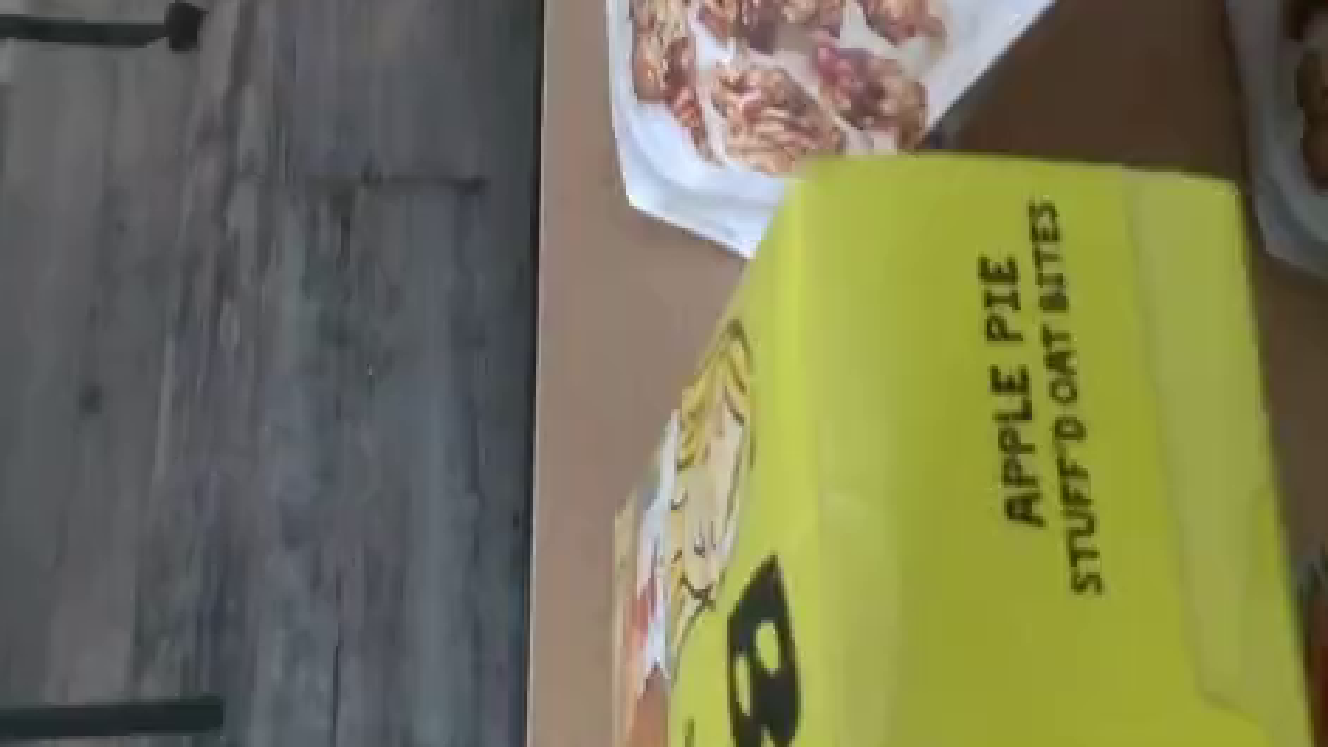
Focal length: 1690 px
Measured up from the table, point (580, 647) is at 0.000 meters.
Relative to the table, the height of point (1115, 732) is 0.154 meters.
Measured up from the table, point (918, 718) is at 0.153 meters.
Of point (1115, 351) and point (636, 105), point (636, 105) is lower.
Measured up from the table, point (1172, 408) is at 0.154 meters.
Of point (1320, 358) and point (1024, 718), point (1024, 718) is higher.
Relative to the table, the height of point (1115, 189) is 0.155 meters.
